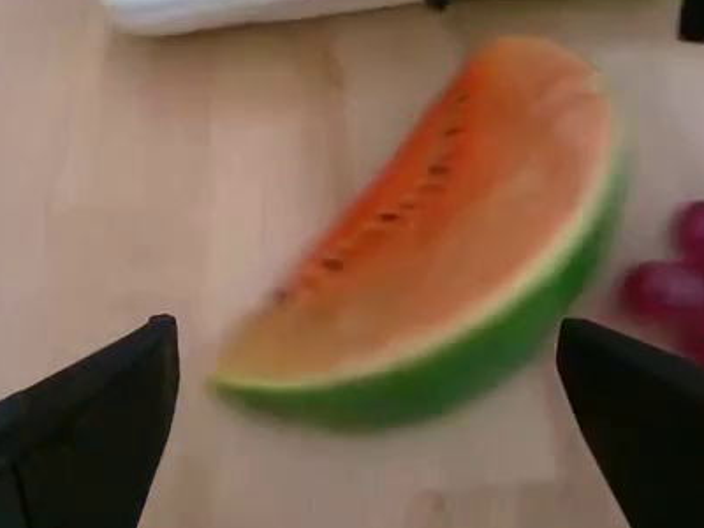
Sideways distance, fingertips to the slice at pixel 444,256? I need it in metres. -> right: 0.018
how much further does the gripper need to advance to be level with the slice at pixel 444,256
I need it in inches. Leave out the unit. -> 1.2
